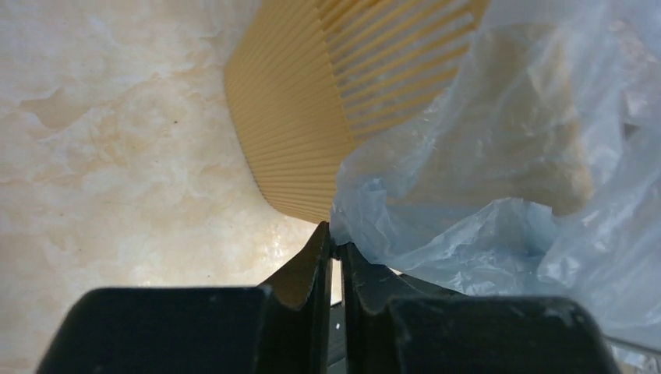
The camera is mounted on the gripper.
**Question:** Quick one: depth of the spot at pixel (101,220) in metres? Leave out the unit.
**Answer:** 0.275

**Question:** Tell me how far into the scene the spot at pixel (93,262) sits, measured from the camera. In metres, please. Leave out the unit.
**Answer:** 0.272

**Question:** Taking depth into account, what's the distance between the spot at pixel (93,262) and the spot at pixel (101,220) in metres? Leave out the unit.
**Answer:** 0.034

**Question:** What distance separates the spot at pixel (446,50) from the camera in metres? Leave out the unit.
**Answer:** 0.123

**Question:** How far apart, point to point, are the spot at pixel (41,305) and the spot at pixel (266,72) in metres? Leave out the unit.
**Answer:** 0.246

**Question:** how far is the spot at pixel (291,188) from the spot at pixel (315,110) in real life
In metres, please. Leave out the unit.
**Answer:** 0.098

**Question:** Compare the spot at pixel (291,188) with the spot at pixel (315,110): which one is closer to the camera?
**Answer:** spot at pixel (315,110)

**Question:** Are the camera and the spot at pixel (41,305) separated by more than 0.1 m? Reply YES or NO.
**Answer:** YES

